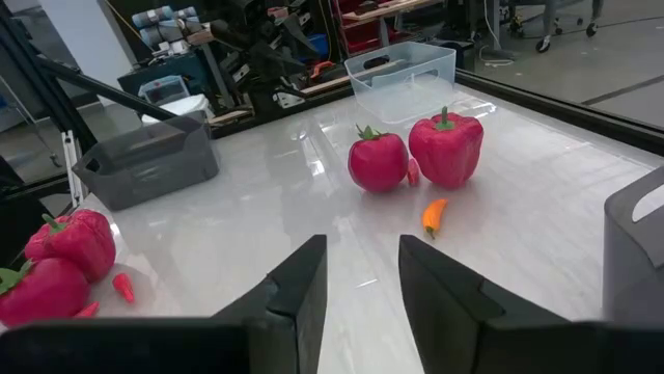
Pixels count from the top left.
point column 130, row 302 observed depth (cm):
32.8
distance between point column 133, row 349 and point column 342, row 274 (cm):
27.5
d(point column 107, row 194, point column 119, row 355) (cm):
55.1
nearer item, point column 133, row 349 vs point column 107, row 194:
point column 133, row 349
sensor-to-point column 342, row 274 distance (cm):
30.2
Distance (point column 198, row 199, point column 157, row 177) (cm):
7.7
